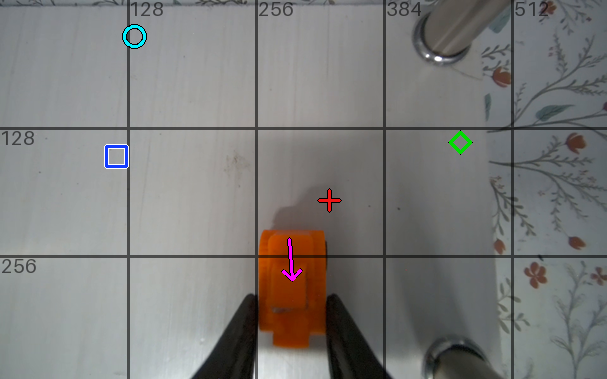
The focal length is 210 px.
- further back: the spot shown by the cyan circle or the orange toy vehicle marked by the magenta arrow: The spot shown by the cyan circle
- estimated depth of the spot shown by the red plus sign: 10.9 cm
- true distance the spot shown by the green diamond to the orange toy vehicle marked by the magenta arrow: 10.7 cm
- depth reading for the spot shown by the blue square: 11.6 cm
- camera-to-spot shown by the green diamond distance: 10.9 cm
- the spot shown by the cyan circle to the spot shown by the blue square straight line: 6.7 cm
